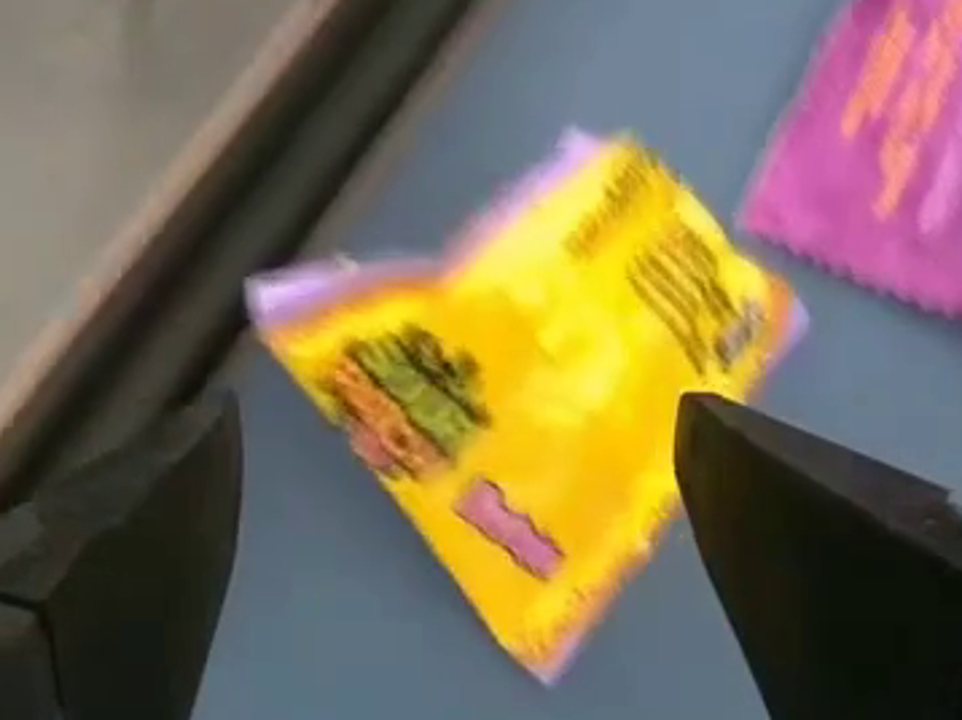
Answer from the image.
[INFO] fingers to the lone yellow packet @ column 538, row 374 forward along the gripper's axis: 2.6 centimeters.
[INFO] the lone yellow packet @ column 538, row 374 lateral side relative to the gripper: Right.
